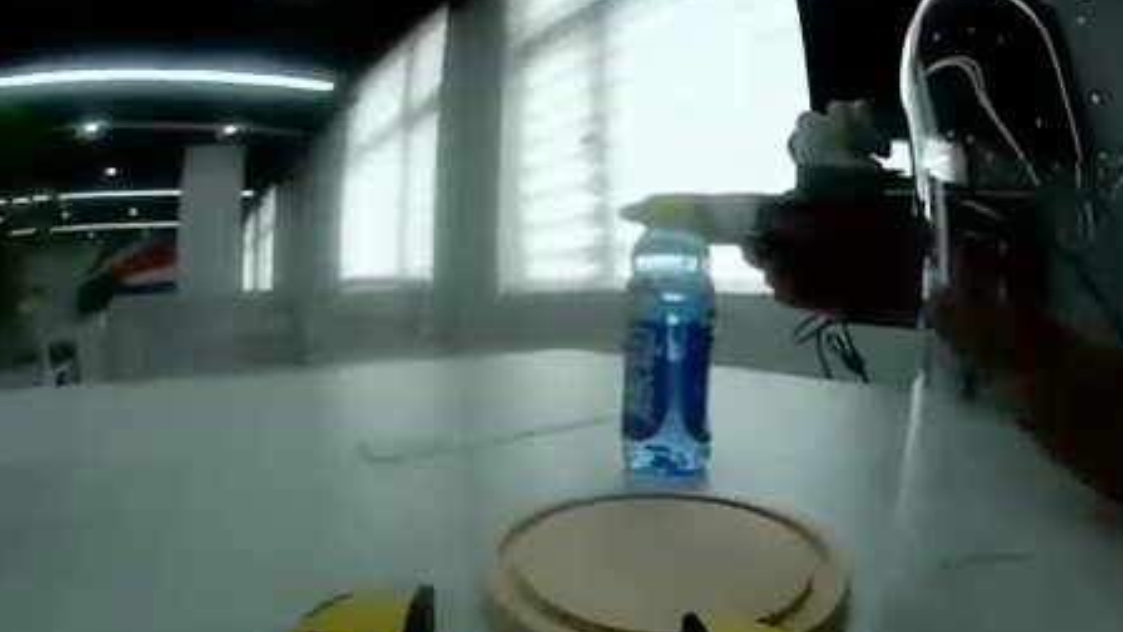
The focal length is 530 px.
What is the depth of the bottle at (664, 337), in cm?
40.2
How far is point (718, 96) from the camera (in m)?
1.517
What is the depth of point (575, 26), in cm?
191.5
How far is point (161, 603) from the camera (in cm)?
18.4
